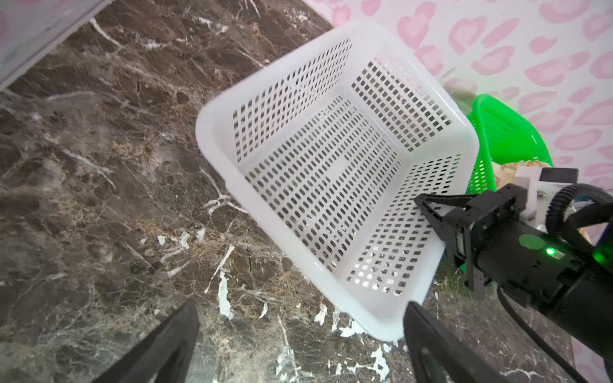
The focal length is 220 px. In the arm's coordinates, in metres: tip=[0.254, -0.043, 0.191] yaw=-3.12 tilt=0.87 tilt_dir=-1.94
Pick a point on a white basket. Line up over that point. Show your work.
White basket: at (339, 133)
Where the gripper would land: (230, 286)
Error right in the picture ≈ 0.162 m
Error up in the picture ≈ 0.227 m
Picture right, in the arm's axes = (cos(yaw), sin(yaw)) = (cos(-3.12), sin(-3.12)) = (-1.000, -0.022)
Picture up, in the arm's axes = (-sin(yaw), cos(yaw)) = (0.022, -1.000)
Move = error right * picture right + error up * picture up = 0.162 * (-1.000, -0.022) + 0.227 * (0.022, -1.000) = (-0.157, -0.231) m
New position = tip + move = (0.254, -0.043) + (-0.157, -0.231) = (0.097, -0.274) m
Distance to move = sqrt((-0.157)^2 + (-0.231)^2) = 0.279 m
Lined up to begin with (within 0.02 m)? 0.279 >= 0.02, so no
